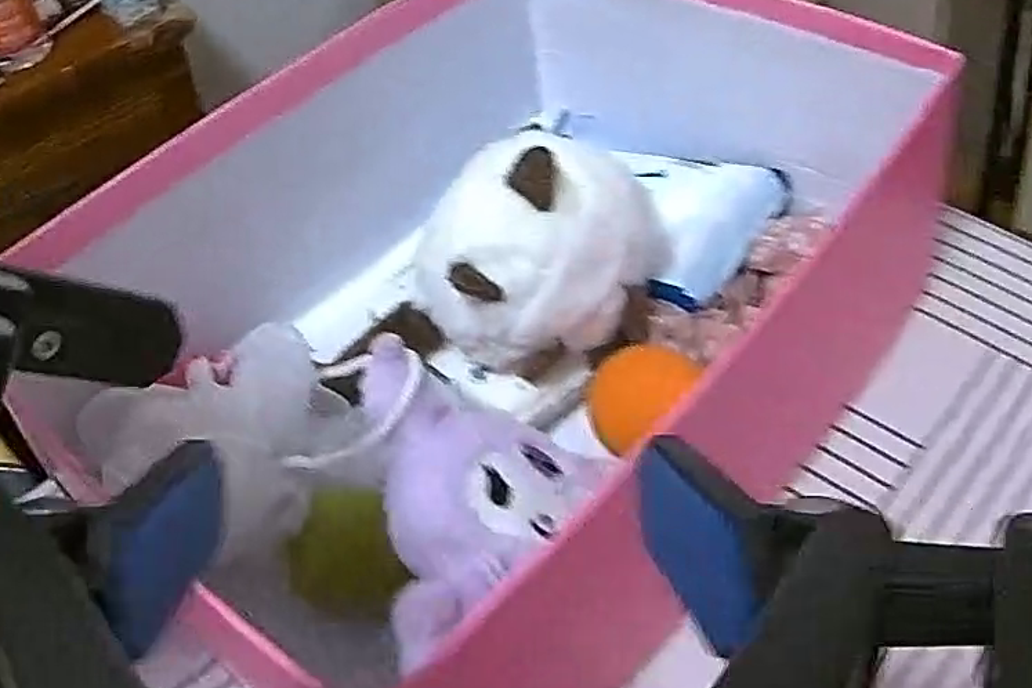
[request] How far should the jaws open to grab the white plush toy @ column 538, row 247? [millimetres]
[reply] Around 70 millimetres
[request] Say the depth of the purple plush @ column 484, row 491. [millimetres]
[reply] Around 272 millimetres
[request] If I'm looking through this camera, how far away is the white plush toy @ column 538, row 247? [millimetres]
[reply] Around 317 millimetres
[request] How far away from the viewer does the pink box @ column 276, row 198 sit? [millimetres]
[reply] Around 378 millimetres
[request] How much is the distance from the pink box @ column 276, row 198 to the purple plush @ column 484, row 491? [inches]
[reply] Around 6.0 inches
